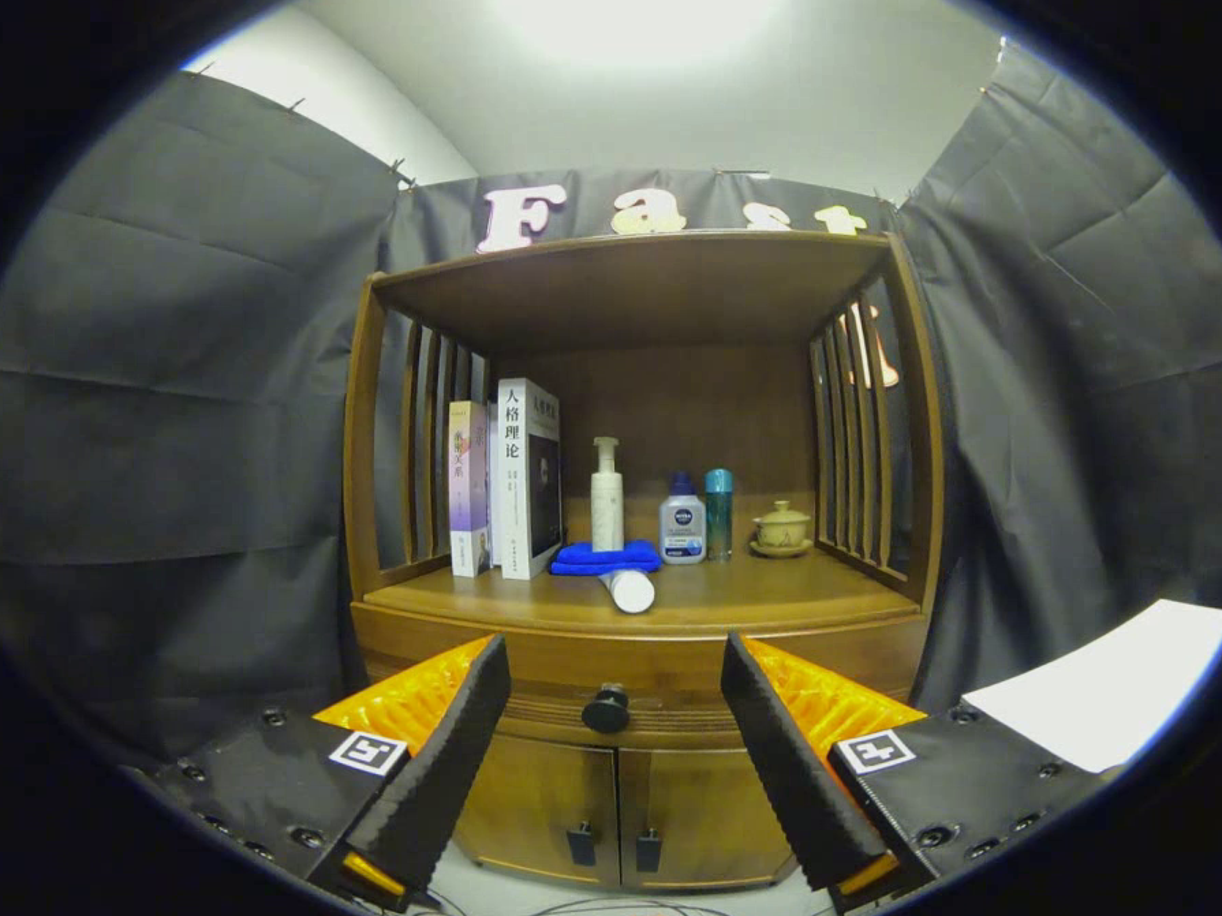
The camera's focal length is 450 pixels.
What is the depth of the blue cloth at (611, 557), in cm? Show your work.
Real size ≈ 12.8 cm
Edges: (554, 560), (658, 555)
Size in pixels = √((658 - 554)² + (560 - 555)²) = 104 px
Depth = focal length · real size / size in pixels = 450 · 12.8 / 104 = 55.4 cm
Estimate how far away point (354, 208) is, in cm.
101.0
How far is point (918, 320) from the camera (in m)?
0.321
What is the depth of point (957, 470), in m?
0.924
